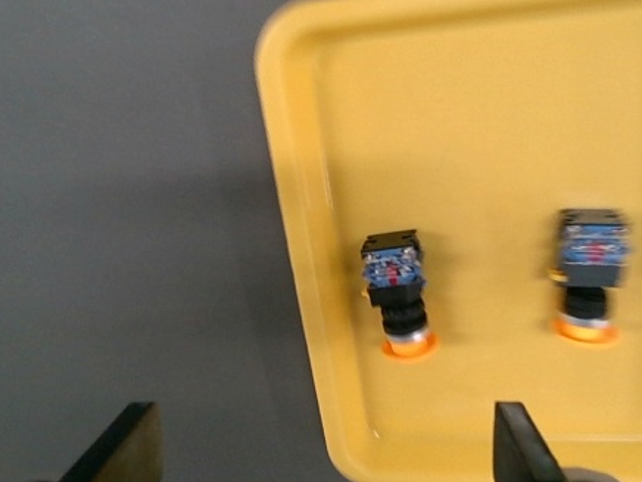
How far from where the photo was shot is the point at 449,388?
403 millimetres

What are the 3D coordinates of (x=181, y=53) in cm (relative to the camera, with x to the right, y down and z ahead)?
(-8.6, -11.7, 35.6)

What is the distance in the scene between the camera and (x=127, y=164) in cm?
39.4

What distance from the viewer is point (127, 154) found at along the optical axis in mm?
391

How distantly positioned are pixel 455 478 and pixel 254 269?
8.08 inches

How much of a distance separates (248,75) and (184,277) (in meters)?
0.154

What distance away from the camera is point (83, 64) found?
37.3 cm

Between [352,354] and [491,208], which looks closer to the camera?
[491,208]

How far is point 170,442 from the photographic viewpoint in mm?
485

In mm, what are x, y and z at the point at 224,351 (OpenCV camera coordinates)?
(-72, 83, 437)

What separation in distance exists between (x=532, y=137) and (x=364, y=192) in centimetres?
10.6

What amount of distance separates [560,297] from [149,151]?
11.06 inches

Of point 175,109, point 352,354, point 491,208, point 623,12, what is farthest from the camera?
point 352,354

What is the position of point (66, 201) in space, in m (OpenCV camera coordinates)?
(-0.181, -0.029, 0.416)

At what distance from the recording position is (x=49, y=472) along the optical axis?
530mm

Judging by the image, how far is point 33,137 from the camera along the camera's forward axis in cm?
40.2

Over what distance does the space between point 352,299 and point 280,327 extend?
61mm

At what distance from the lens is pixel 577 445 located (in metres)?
0.394

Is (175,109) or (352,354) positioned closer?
(175,109)

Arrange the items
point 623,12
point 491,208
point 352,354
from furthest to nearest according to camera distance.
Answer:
point 352,354
point 491,208
point 623,12

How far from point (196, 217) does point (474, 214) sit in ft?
0.615

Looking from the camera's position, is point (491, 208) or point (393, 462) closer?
point (491, 208)

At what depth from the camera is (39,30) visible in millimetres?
371
